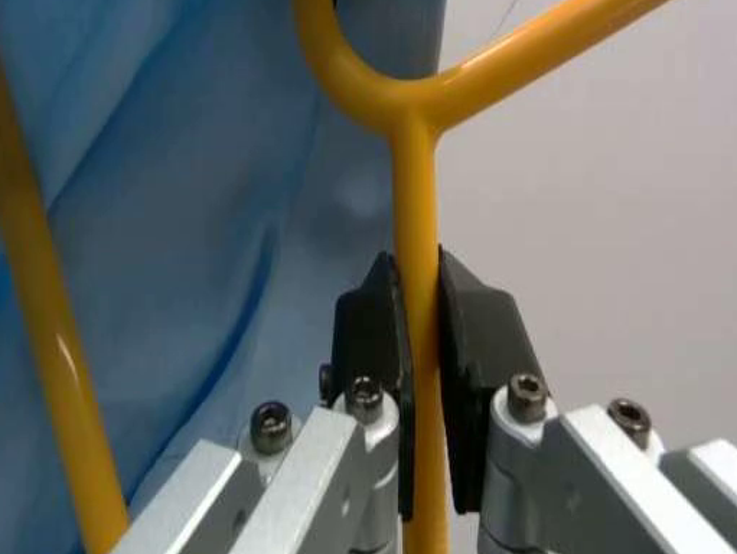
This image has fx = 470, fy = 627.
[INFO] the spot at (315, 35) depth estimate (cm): 12.7
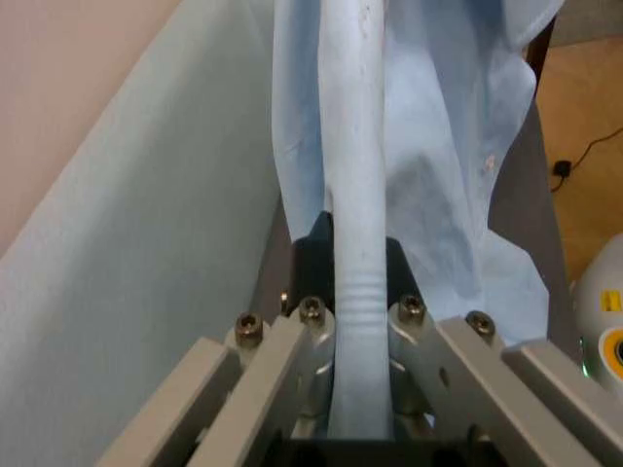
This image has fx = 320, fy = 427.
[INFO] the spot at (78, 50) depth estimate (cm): 49.5
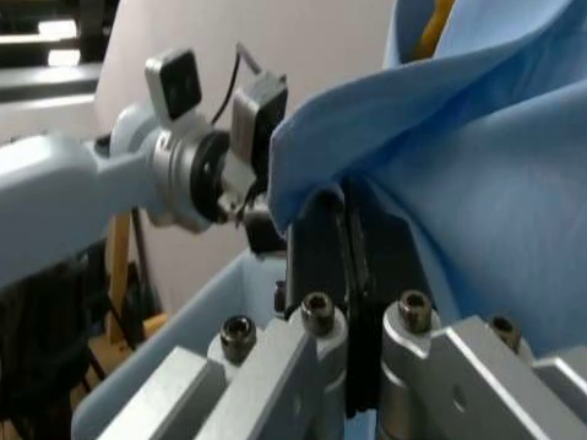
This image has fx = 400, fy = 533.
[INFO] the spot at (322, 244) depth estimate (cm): 12.2
